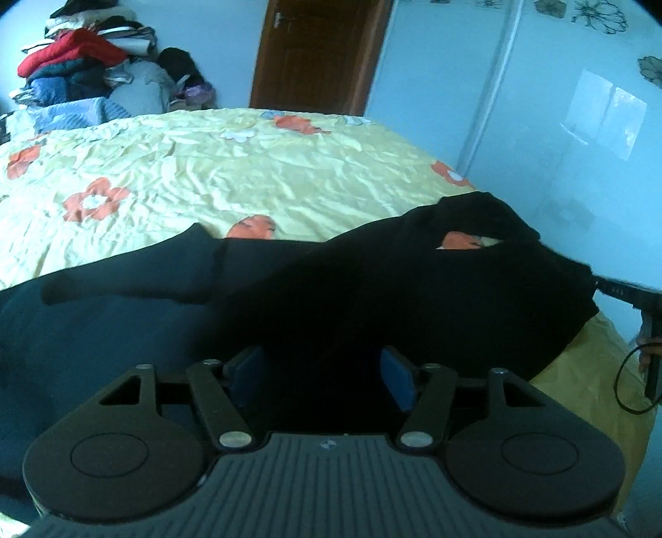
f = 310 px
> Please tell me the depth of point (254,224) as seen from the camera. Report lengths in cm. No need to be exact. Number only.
30
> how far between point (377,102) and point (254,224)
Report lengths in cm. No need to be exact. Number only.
132
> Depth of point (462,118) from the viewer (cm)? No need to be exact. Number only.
87
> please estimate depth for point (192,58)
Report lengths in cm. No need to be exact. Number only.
164
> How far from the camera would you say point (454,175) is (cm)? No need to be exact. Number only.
54
